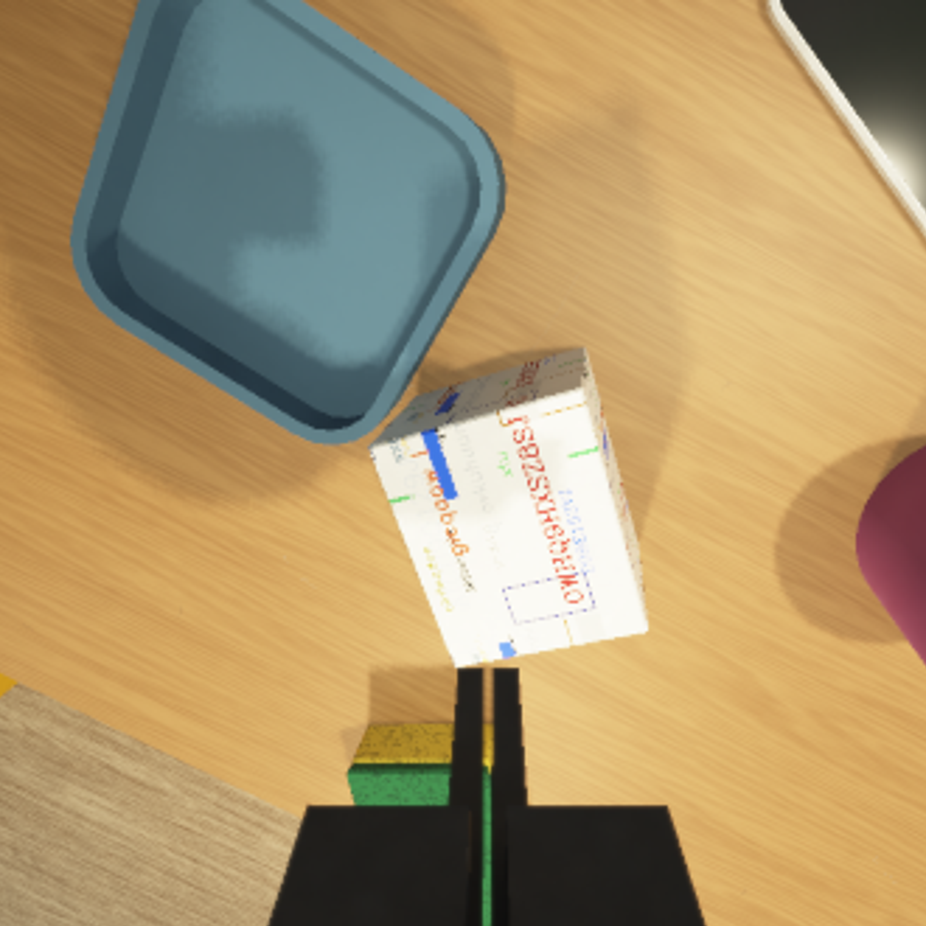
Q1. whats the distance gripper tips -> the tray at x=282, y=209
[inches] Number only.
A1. 8.5

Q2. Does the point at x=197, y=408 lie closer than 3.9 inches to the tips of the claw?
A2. No.

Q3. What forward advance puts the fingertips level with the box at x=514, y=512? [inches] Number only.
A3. 4.8

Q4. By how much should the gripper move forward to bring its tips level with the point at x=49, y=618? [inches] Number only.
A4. 8.7

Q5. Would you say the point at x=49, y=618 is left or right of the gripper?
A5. left

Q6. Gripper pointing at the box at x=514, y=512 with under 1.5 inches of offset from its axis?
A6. Yes.

